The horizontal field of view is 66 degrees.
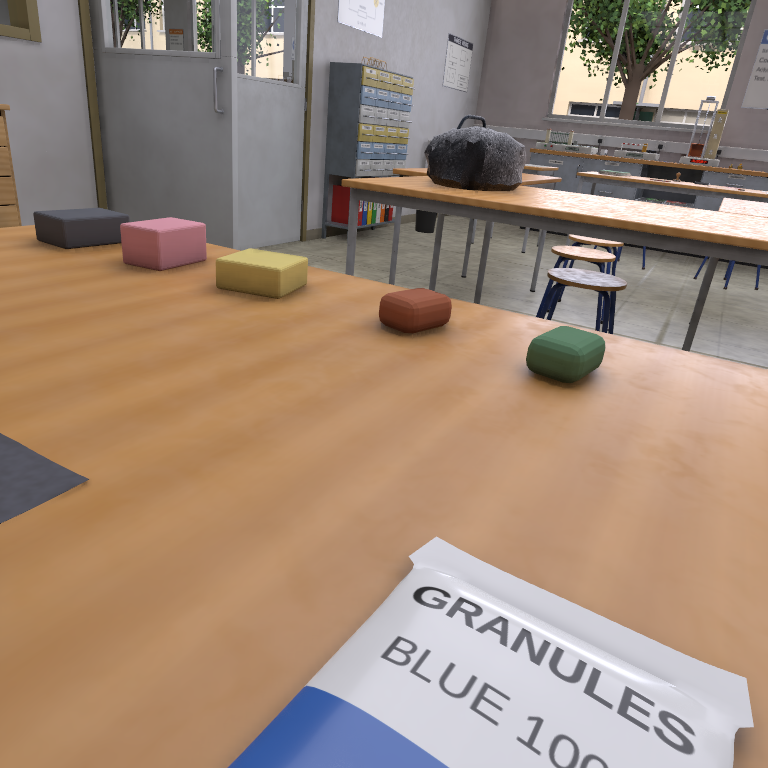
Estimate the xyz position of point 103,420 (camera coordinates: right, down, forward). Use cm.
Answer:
(-17.6, 2.3, 37.0)

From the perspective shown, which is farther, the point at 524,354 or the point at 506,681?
the point at 524,354

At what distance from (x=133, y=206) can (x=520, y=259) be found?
3.25 m

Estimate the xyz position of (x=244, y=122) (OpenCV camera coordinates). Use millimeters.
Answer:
(-978, -1833, 4137)

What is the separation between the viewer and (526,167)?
5.28 meters

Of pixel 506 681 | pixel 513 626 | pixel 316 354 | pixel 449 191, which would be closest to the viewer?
pixel 506 681

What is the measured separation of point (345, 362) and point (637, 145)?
6929 mm

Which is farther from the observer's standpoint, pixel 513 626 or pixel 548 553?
pixel 548 553

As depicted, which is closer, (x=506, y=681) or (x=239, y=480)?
(x=506, y=681)

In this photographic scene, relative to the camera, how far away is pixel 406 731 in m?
0.18

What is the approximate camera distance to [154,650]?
0.713 ft

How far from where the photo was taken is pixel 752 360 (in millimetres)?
3133

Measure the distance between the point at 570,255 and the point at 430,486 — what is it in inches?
111.32

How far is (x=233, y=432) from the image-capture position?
37.2 centimetres

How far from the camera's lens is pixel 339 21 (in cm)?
471.3

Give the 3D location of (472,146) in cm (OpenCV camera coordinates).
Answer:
(32.8, -87.9, 218.5)

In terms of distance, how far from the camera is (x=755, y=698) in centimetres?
22.2

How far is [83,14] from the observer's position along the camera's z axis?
2967 mm

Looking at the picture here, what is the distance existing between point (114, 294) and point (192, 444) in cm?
33.7

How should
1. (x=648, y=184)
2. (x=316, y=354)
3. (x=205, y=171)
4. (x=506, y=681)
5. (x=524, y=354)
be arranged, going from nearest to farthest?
(x=506, y=681)
(x=316, y=354)
(x=524, y=354)
(x=205, y=171)
(x=648, y=184)

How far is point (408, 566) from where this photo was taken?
272 mm

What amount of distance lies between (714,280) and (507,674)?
228.29 inches

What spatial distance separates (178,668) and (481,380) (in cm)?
33.5
